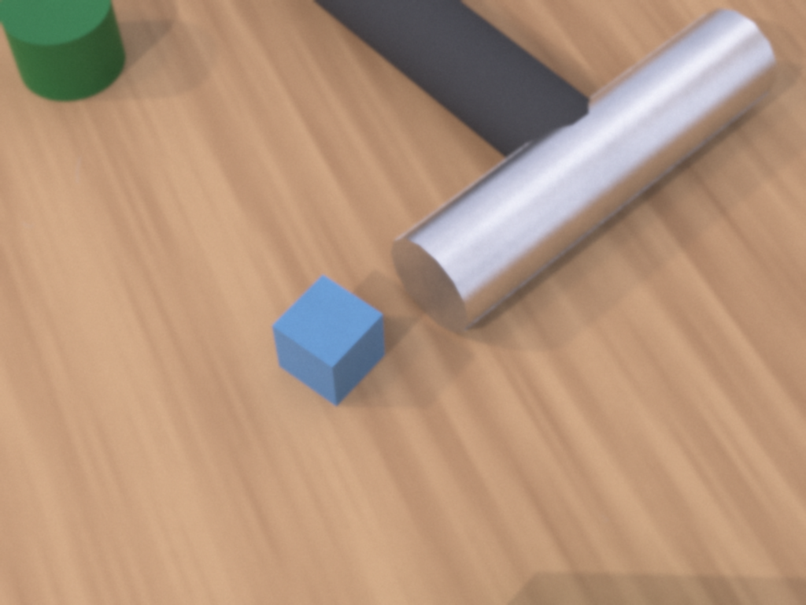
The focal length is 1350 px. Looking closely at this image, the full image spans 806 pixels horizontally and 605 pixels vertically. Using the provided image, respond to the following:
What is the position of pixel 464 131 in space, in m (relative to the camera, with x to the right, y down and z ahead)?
(0.016, -0.046, 0.360)

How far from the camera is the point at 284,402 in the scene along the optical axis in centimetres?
31.5

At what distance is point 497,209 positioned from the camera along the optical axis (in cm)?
31.2

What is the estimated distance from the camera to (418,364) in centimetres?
32.0

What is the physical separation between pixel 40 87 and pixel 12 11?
0.070 ft

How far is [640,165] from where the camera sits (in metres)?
0.327

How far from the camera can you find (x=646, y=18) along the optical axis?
38.2 centimetres

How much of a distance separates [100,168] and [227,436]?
0.089 m

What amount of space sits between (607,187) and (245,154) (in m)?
0.097

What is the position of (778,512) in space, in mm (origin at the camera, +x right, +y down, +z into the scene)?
(83, 46, 298)

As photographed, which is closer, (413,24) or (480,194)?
(480,194)

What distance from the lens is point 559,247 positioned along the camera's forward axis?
321 millimetres

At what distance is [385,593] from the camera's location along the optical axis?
289 mm

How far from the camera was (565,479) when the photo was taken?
0.303 meters

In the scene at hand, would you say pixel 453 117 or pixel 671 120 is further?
pixel 453 117

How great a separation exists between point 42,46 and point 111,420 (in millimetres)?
104
